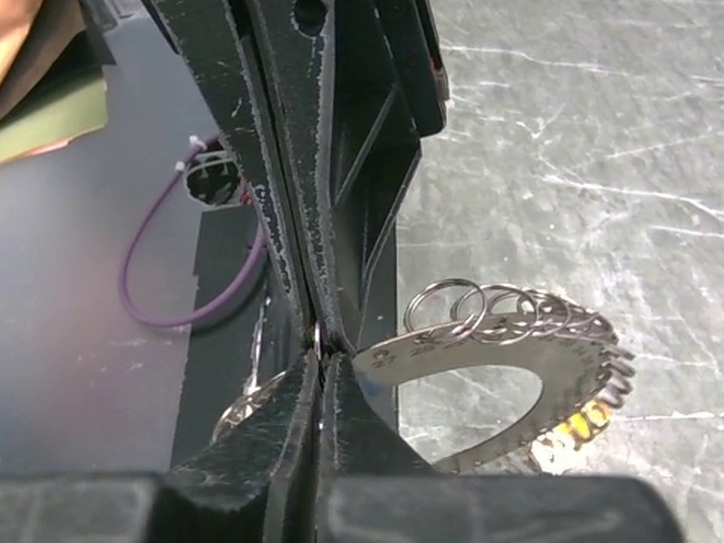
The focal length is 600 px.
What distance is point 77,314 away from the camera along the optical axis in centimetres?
47.8

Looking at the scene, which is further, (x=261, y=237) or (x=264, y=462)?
(x=261, y=237)

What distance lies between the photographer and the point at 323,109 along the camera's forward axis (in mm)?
140

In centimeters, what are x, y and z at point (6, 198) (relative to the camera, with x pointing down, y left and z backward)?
(-7.2, 34.9, -57.1)

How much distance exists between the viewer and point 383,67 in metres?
0.171

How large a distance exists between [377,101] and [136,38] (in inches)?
23.83

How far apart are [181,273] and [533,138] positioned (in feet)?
1.019

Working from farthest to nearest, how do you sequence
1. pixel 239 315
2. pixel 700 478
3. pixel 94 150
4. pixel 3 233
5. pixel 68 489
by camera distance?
pixel 94 150 → pixel 3 233 → pixel 239 315 → pixel 700 478 → pixel 68 489

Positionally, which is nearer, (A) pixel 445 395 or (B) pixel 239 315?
(A) pixel 445 395

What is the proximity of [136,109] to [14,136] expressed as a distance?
0.138 m

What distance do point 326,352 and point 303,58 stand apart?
69 mm

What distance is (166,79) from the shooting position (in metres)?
0.625

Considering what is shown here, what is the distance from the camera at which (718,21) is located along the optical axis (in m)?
0.535

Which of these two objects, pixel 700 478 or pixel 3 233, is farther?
pixel 3 233

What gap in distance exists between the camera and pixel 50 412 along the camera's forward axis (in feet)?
1.420

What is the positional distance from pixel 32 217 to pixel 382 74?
1.614ft

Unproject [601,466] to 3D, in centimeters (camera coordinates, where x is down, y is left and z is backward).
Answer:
(11.6, -14.2, -35.2)

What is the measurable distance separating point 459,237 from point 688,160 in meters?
0.185

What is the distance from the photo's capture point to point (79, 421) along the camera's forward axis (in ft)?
1.394

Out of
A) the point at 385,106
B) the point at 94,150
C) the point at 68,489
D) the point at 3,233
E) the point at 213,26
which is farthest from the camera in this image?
the point at 94,150

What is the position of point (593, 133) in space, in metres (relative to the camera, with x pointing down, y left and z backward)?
(-0.112, -0.188, -0.490)

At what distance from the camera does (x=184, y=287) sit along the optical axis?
1.549ft

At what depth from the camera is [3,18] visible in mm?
677
